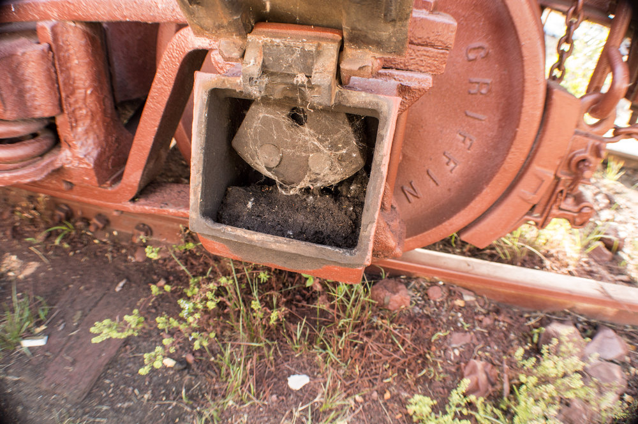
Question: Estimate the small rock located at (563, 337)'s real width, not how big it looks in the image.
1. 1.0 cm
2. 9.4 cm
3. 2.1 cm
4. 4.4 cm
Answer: 2. 9.4 cm

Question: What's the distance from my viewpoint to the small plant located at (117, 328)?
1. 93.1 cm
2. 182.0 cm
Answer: 1. 93.1 cm

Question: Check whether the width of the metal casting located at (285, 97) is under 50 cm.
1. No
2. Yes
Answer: 2. Yes

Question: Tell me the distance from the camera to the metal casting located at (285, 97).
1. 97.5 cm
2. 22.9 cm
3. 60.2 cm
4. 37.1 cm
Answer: 3. 60.2 cm

